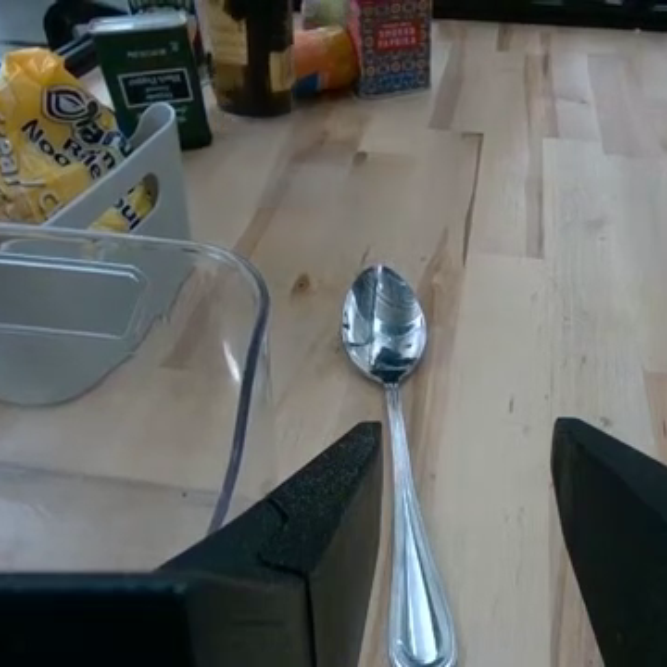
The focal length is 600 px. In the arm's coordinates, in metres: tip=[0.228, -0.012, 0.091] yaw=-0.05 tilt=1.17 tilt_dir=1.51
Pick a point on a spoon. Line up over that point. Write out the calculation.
Spoon: at (382, 330)
Spot straight below the gripper: (444, 656)
Gap right in the picture ≈ -0.023 m
Gap up in the picture ≈ 0.132 m
Picture right, in the arm's axes = (cos(yaw), sin(yaw)) = (cos(-0.05), sin(-0.05)) = (0.999, -0.050)
Picture up, in the arm's axes = (-sin(yaw), cos(yaw)) = (0.050, 0.999)
Move = gap right × picture right + gap up × picture up = -0.023 × (0.999, -0.050) + 0.132 × (0.050, 0.999) = (-0.016, 0.133) m
Goal = tip + move = (0.228, -0.012) + (-0.016, 0.133) = (0.212, 0.121) m
Length of the move = √((-0.016)² + 0.133²) = 0.134 m
Lined up already (within 0.02 m)? 0.134 ≥ 0.02, so no
